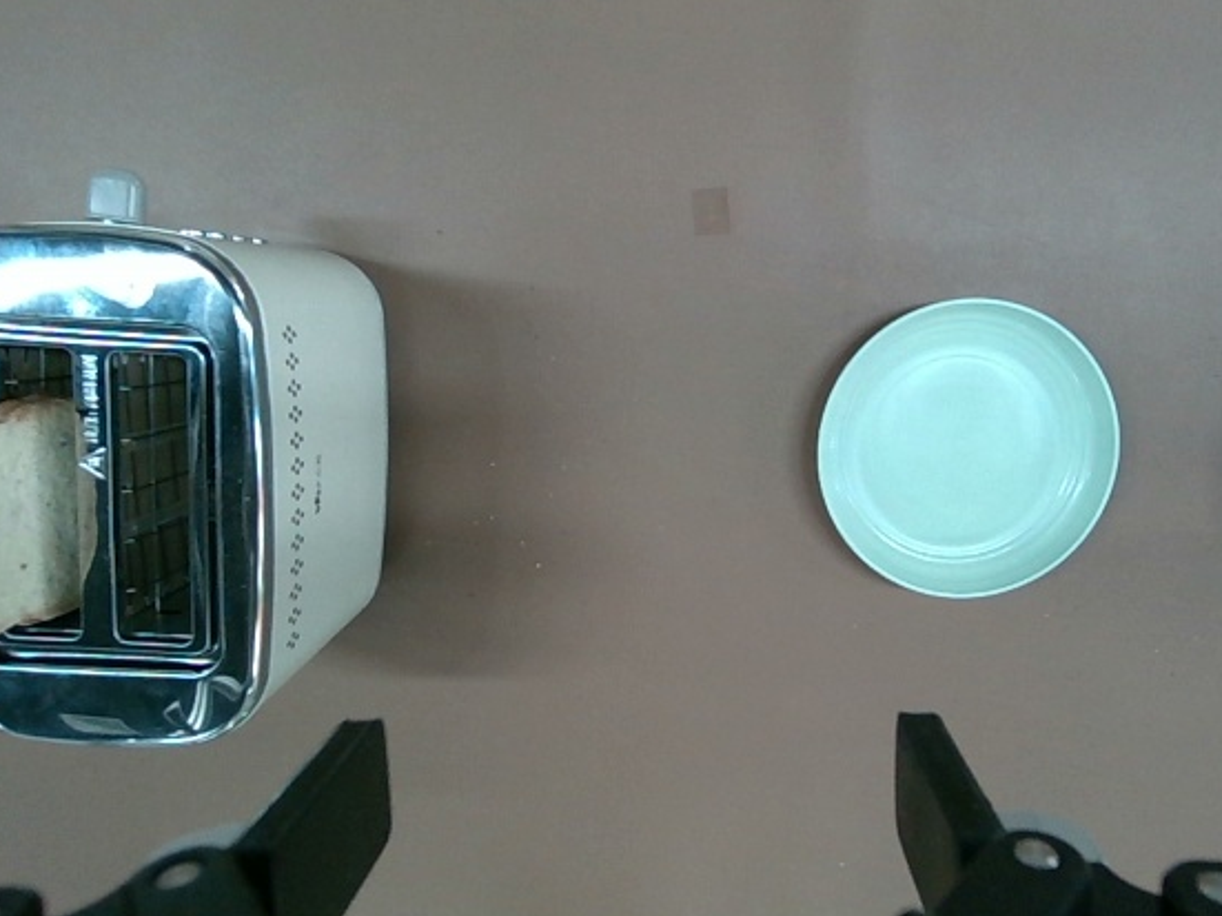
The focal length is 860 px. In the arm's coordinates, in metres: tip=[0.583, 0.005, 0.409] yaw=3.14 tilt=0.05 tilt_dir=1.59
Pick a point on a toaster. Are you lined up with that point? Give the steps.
Toaster: at (214, 358)
Where the gripper would land: (685, 415)
Gap right in the picture ≈ -0.208 m
Gap up in the picture ≈ 0.059 m
Picture right, in the arm's axes = (cos(yaw), sin(yaw)) = (cos(3.14), sin(3.14)) = (-1.000, 0.002)
Picture up, in the arm's axes = (-sin(yaw), cos(yaw)) = (-0.002, -1.000)
Move = gap right × picture right + gap up × picture up = -0.208 × (-1.000, 0.002) + 0.059 × (-0.002, -1.000) = (0.208, -0.059) m
Target = tip + move = (0.583, 0.005) + (0.208, -0.059) = (0.791, -0.054) m
Distance to move = √(0.208² + (-0.059)²) = 0.216 m
Lined up (within 0.02 m)? 0.216 ≥ 0.02, so no
